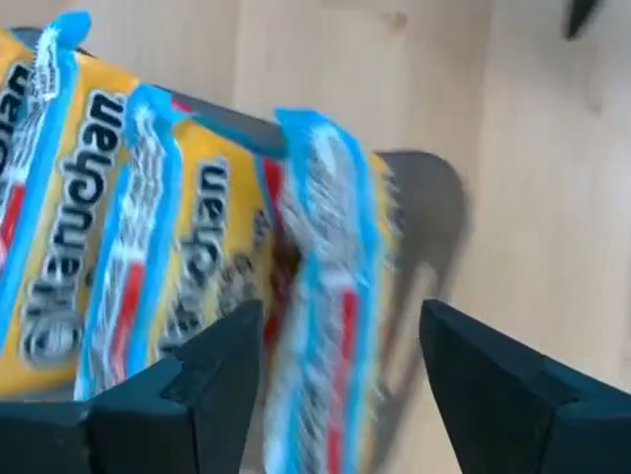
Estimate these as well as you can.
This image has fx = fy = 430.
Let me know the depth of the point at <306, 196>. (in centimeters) The point at <306, 196> sits about 13.6 cm away.
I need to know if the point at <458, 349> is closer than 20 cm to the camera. yes
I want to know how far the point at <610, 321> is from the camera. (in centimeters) That's 25.5 cm.
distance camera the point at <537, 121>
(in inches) Maybe 9.8 in.
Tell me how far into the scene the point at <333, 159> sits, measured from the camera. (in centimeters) 13.4 cm or so.
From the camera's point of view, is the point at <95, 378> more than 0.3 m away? no
